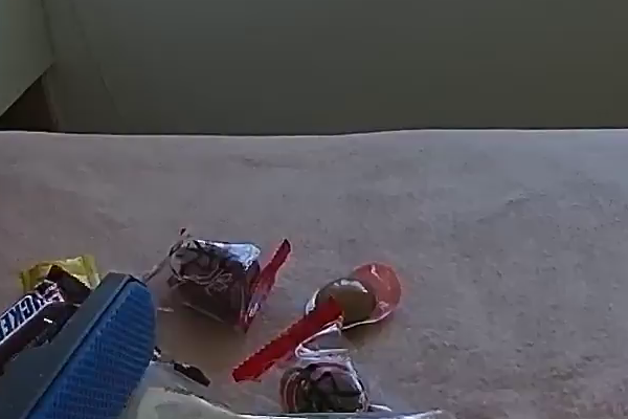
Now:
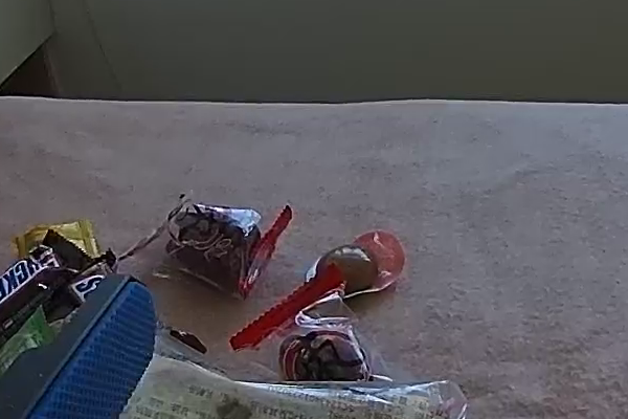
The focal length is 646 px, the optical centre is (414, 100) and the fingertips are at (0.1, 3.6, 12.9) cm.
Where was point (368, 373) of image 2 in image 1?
[366, 403]
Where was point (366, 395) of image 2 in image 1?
out of view
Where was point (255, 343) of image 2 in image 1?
[257, 375]
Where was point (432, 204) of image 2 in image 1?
[427, 235]
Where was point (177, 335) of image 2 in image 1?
[181, 368]
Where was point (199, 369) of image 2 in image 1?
[202, 402]
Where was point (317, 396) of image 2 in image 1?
out of view
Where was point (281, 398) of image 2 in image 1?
out of view
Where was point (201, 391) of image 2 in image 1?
out of view
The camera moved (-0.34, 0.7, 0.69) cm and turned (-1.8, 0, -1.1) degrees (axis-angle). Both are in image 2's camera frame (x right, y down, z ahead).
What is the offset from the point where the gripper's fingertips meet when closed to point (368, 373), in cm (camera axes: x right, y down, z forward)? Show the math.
Same point in image 1: (366, 403)
Lens distortion: too large to triangulate
Depth ≈ 22.1 cm
Right of the camera ≈ -1.7 cm
Down from the camera ≈ 10.0 cm
From the fingertips = (right, down, depth) − fingertips = (-1.7, 10.0, 22.1) − (0.1, 3.6, 12.9) = (-1.8, 6.4, 9.2) cm
Between the fingers? no
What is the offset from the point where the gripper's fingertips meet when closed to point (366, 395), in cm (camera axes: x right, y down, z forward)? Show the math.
Same point in image 1: out of view, so can't triangulate
Depth ≈ 18.0 cm
Right of the camera ≈ -1.5 cm
Down from the camera ≈ 8.9 cm
From the fingertips = (right, down, depth) − fingertips = (-1.5, 8.9, 18.0) − (0.1, 3.6, 12.9) = (-1.6, 5.3, 5.1) cm
Between the fingers? no
